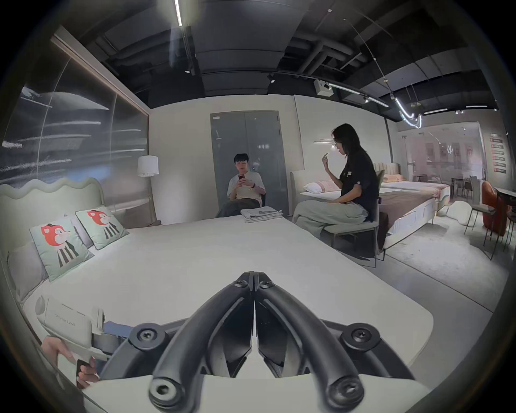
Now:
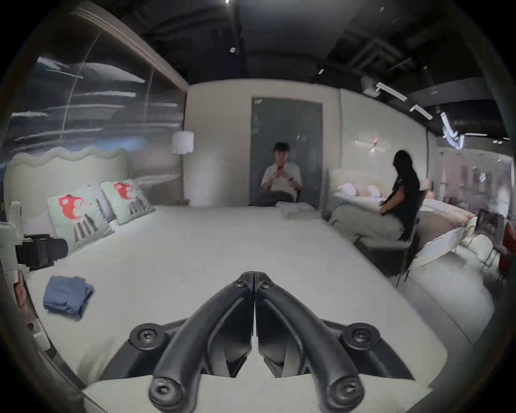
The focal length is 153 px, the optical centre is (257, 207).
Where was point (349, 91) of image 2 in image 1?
[302, 96]
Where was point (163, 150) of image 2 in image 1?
[130, 176]
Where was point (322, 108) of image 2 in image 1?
[278, 115]
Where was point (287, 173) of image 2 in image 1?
[249, 181]
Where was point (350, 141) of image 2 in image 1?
[309, 143]
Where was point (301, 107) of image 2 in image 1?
[258, 118]
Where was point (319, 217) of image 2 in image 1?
[279, 216]
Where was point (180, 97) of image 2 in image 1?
[143, 122]
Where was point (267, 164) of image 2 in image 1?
[230, 176]
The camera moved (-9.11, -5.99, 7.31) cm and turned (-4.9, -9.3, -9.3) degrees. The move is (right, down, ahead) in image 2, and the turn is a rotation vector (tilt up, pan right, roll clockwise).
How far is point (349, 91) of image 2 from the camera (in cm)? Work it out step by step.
In image 1: (302, 96)
Lens distortion: too large to triangulate
Estimated depth ~ 233.5 cm
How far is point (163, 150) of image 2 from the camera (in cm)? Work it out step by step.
In image 1: (130, 176)
Lens distortion: too large to triangulate
Estimated depth ~ 207.7 cm
